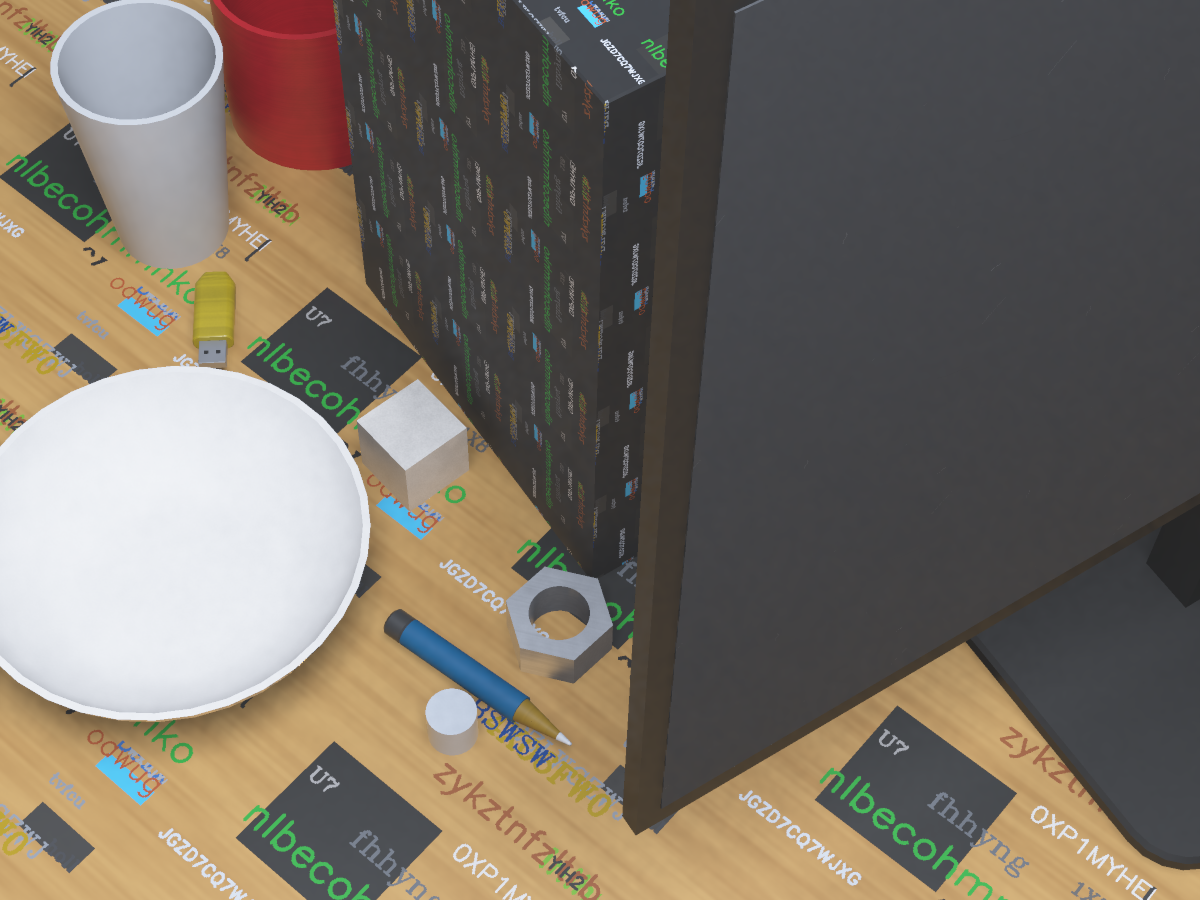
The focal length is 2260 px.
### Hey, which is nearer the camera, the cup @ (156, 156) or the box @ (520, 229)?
the box

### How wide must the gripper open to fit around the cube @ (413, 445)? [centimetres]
approx. 4.4 cm

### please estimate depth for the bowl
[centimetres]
approx. 93.9 cm

